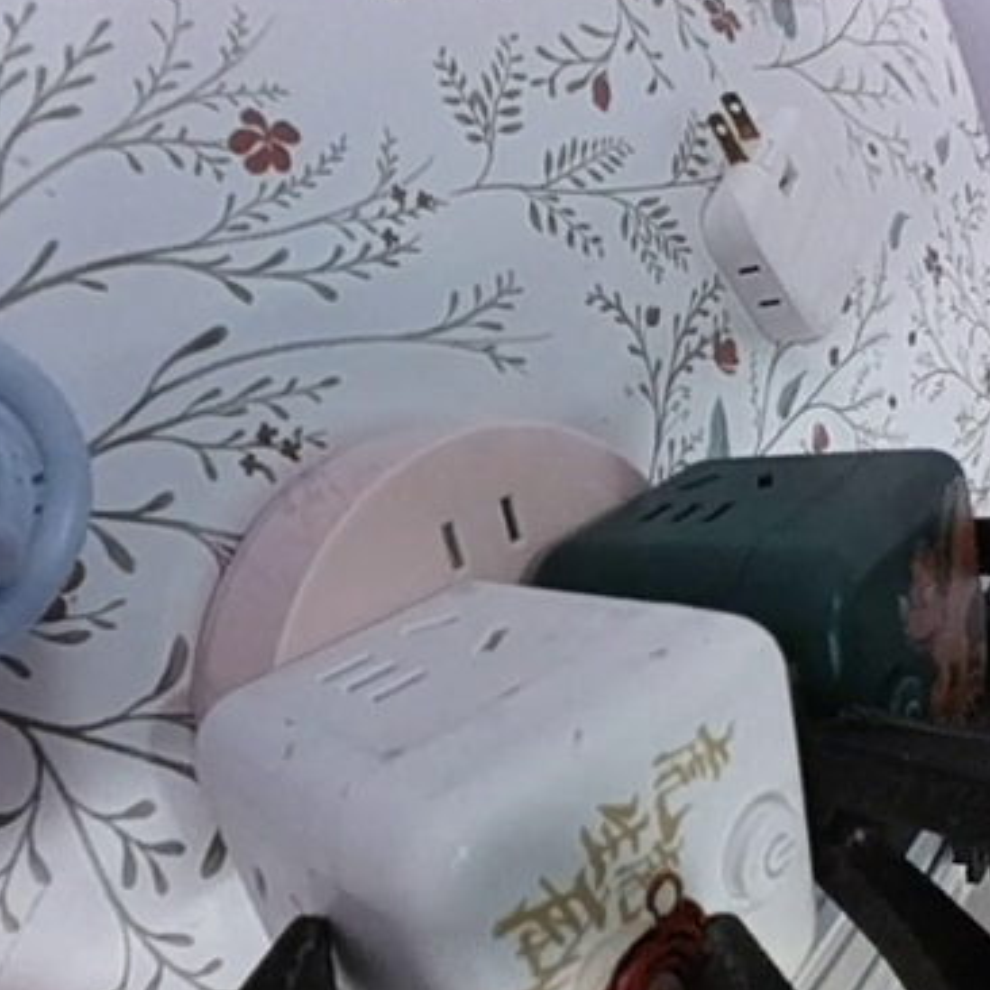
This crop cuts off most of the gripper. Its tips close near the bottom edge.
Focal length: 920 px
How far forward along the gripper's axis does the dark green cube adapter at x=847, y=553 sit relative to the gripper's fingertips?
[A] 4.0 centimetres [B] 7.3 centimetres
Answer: A
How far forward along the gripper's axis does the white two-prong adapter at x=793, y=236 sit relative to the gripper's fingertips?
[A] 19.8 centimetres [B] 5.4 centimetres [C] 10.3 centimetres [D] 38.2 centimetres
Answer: A
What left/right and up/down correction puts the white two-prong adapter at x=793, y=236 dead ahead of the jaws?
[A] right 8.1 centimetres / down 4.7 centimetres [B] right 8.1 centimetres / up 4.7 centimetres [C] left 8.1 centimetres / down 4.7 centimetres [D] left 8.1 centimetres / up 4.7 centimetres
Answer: B
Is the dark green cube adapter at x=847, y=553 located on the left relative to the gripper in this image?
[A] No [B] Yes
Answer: A
